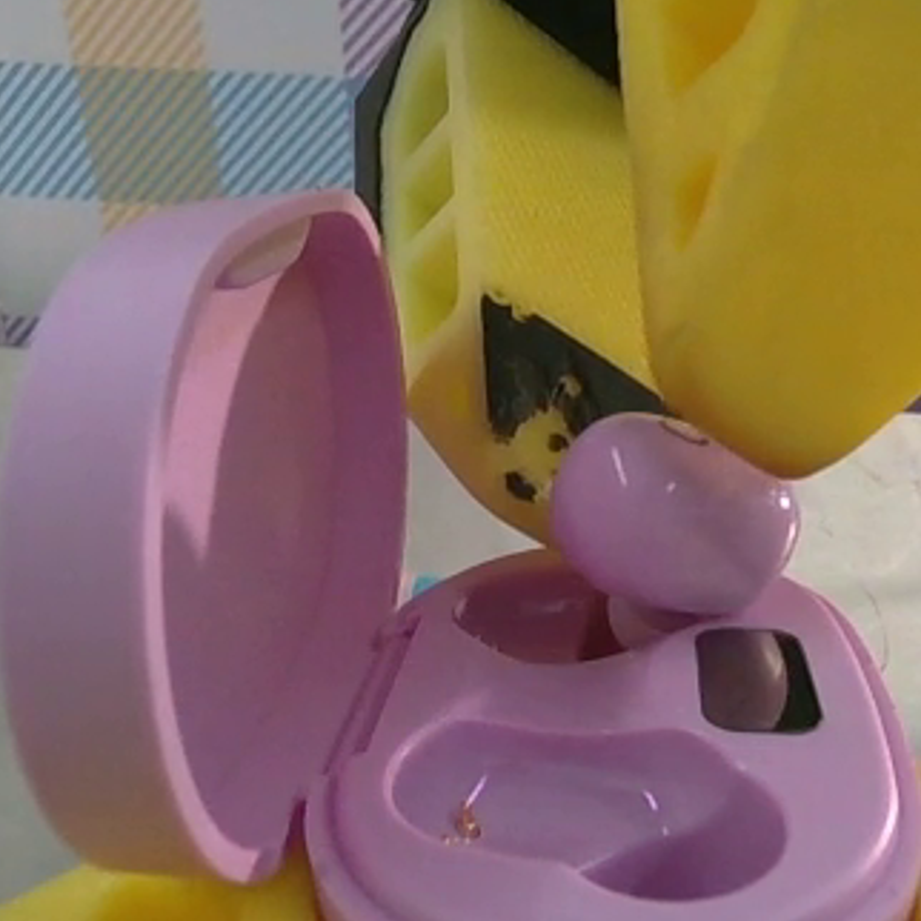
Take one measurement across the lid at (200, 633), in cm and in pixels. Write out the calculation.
Real size: about 3.6 cm
Opposite edges: (200, 204), (200, 870)
Size in the image = 870 - 204 = 666 px
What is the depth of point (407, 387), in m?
0.105
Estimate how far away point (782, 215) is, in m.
0.071
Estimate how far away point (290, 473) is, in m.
0.091
